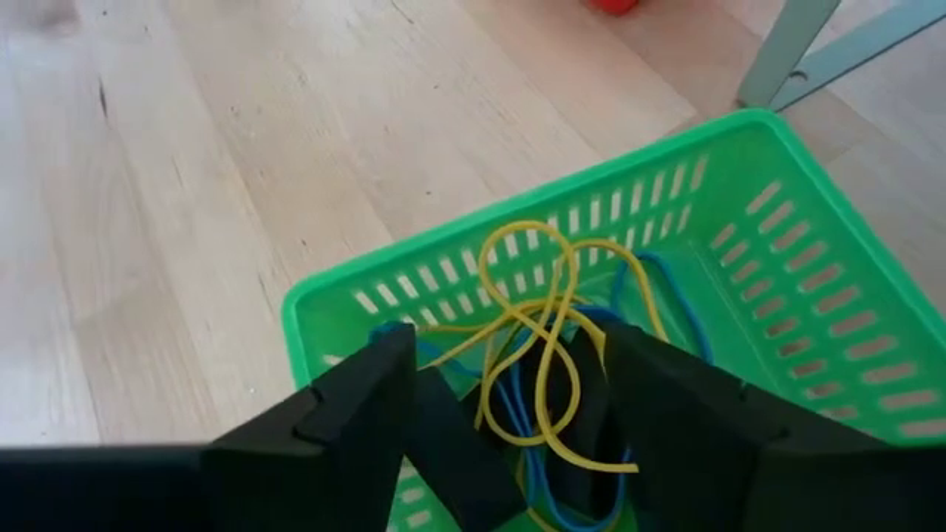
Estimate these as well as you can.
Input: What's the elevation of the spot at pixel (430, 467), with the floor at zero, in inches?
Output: 1.6 inches
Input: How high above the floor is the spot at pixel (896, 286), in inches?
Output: 2.2 inches
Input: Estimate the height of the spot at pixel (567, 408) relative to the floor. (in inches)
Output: 0.8 inches
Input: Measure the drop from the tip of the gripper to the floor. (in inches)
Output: 2.7 inches
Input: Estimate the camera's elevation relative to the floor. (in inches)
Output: 6.9 inches
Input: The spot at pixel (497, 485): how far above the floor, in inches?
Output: 1.5 inches
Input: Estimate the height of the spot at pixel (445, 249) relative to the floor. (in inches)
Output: 2.0 inches
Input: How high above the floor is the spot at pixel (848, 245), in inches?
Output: 2.1 inches
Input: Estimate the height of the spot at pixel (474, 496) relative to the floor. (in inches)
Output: 1.5 inches
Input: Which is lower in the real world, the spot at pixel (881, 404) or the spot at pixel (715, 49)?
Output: The spot at pixel (715, 49)
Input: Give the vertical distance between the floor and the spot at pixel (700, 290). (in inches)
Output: 0.0 inches
